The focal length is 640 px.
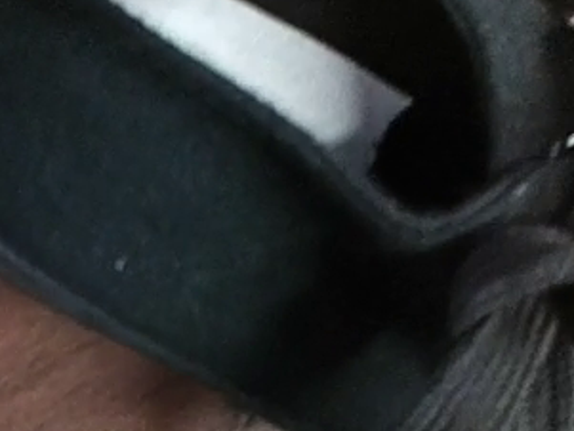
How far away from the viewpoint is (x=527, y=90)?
70 millimetres

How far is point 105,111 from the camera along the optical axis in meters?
0.069

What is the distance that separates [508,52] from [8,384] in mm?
92

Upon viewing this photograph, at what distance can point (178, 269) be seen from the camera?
7.5 cm

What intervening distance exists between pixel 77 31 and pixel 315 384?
0.052 m

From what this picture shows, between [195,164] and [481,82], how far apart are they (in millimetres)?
34

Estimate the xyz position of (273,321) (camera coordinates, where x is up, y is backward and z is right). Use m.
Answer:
(-0.013, -0.077, -0.002)

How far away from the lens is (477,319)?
61mm

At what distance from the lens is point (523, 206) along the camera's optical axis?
0.219 feet

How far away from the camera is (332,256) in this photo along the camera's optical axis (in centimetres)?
7.4

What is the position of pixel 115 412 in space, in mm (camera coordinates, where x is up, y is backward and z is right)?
(-34, -104, -30)

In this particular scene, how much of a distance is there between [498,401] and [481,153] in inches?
1.12

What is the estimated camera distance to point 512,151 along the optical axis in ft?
0.228

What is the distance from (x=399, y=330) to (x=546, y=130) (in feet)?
0.098

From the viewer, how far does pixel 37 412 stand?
100 millimetres

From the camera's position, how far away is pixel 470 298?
0.203 ft

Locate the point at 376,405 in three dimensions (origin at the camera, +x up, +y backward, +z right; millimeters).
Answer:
(-24, -80, 12)

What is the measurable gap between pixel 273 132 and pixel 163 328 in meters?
0.028
